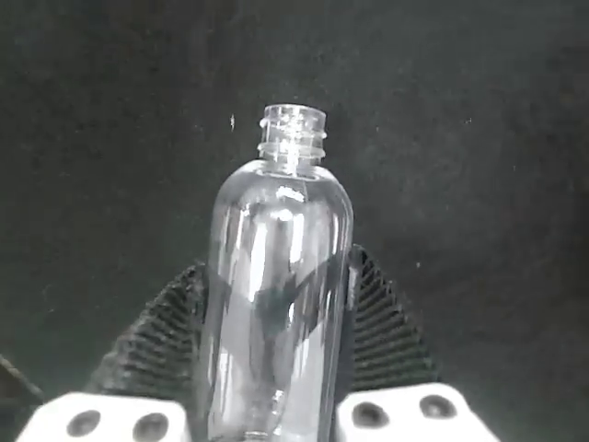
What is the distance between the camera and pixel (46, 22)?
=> 5.0 inches
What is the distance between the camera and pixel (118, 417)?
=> 2.9 inches
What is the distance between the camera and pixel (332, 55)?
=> 5.1 inches
